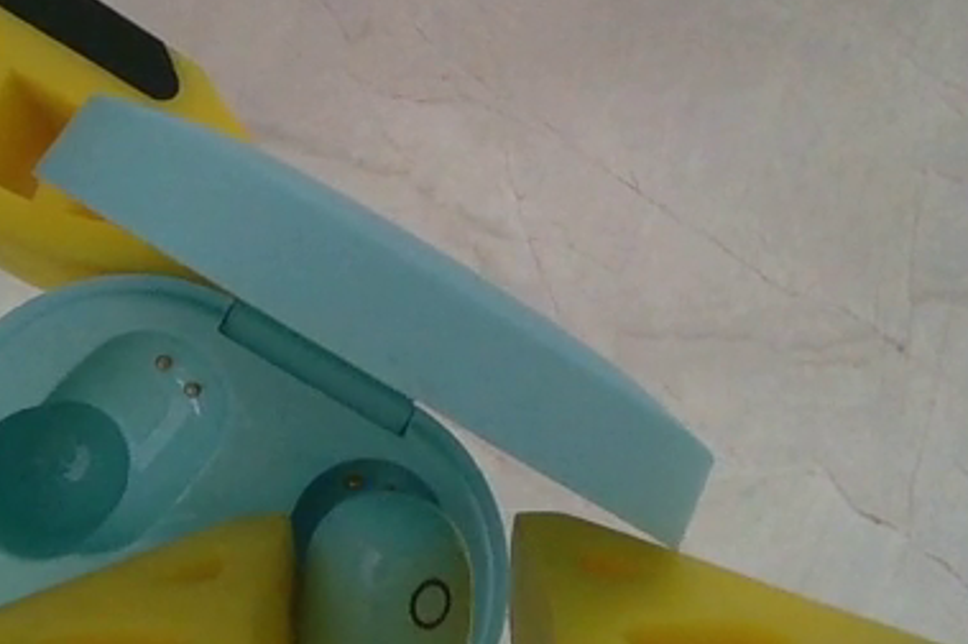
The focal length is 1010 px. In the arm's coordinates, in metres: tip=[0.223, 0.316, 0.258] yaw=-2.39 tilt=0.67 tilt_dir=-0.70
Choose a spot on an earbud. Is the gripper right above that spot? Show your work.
Earbud: at (384, 606)
Where the gripper would land: (397, 566)
Error right in the image ≈ 0.000 m
Error up in the image ≈ -0.001 m
Image right, in the arm's axes = (cos(yaw), sin(yaw)) = (cos(-2.39), sin(-2.39)) = (-0.731, -0.683)
Image up, in the arm's axes = (-sin(yaw), cos(yaw)) = (0.683, -0.731)
Move = error right × image right + error up × image up = 0.000 × (-0.731, -0.683) + (-0.001) × (0.683, -0.731) = (-0.001, 0.001) m
New position = tip + move = (0.223, 0.316) + (-0.001, 0.001) = (0.222, 0.317) m
Distance to move = √((-0.001)² + 0.001²) = 0.001 m
Lined up (within 0.02 m)? 0.001 < 0.02, so yes
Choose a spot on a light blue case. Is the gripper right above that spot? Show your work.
Light blue case: at (192, 402)
Where the gripper would land: (397, 566)
Error right in the image ≈ -0.020 m
Error up in the image ≈ 0.016 m
Image right, in the arm's axes = (cos(yaw), sin(yaw)) = (cos(-2.39), sin(-2.39)) = (-0.731, -0.683)
Image up, in the arm's axes = (-sin(yaw), cos(yaw)) = (0.683, -0.731)
Move = error right × image right + error up × image up = -0.020 × (-0.731, -0.683) + 0.016 × (0.683, -0.731) = (0.026, 0.002) m
New position = tip + move = (0.223, 0.316) + (0.026, 0.002) = (0.249, 0.318) m
Distance to move = √(0.026² + 0.002²) = 0.026 m
Lined up (within 0.02 m)? 0.026 ≥ 0.02, so no
